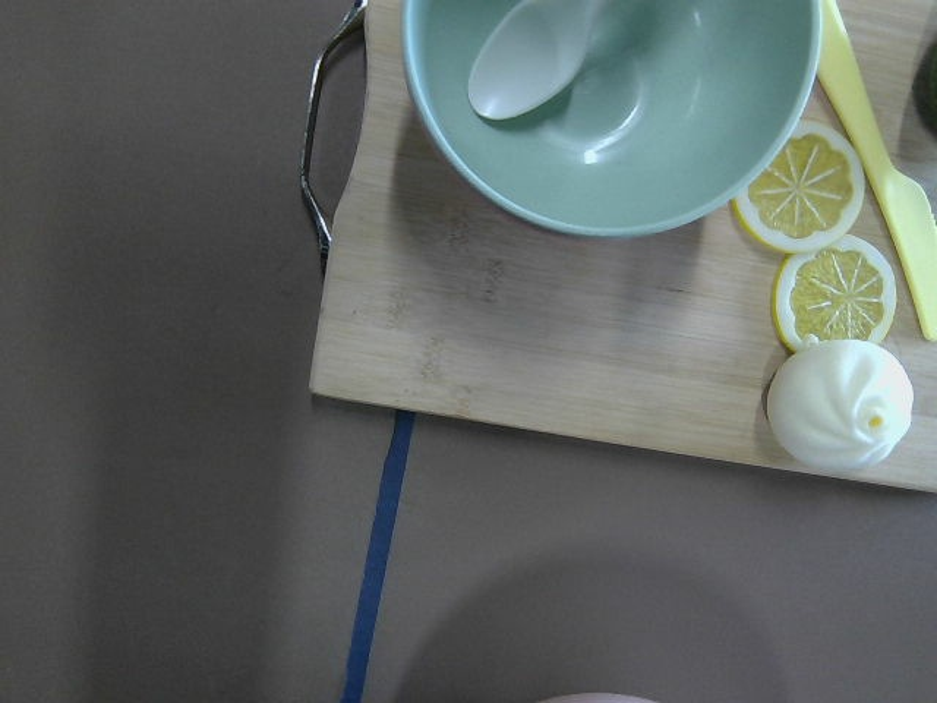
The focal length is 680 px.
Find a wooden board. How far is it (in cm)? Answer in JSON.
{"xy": [463, 311], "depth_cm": 29.7}
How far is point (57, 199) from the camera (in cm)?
29.1
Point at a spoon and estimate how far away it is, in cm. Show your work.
Location: (535, 50)
Edge pixels: (488, 38), (578, 70)
Size in the image = √((578 − 488)² + (70 − 38)²) = 96 px
Actual size ≈ 3.6 cm
Depth = focal length × actual size ÷ size in the image = 680 × 3.6 ÷ 96 = 25.5 cm
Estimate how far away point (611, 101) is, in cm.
27.2
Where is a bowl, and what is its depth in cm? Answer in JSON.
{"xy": [688, 95], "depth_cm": 26.0}
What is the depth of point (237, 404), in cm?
30.5
